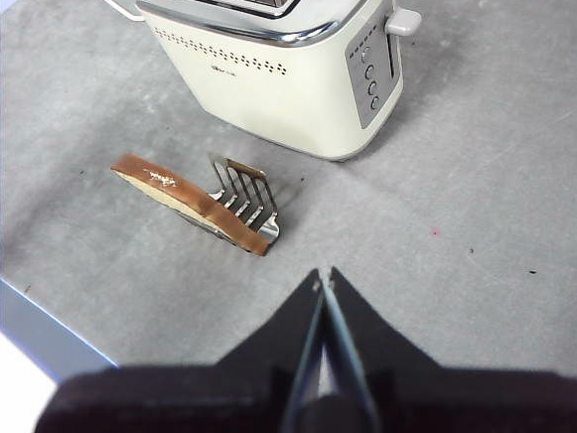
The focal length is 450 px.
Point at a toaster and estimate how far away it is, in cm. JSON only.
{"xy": [282, 43], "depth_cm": 35.8}
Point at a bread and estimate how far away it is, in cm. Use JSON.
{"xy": [156, 180], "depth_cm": 35.0}
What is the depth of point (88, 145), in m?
0.60
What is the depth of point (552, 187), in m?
0.43
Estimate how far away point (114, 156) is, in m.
0.58
